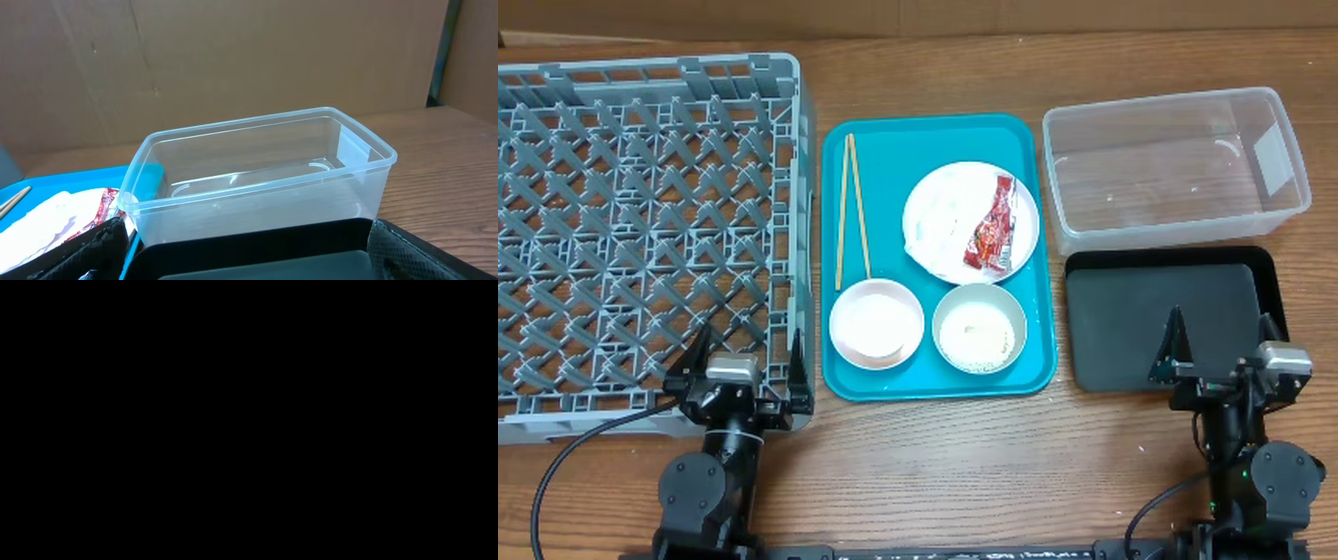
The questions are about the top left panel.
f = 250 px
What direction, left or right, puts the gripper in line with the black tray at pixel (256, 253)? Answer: Going by the photo, right.
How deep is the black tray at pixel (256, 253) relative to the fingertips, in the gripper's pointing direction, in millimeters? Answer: I'd say 130 mm.
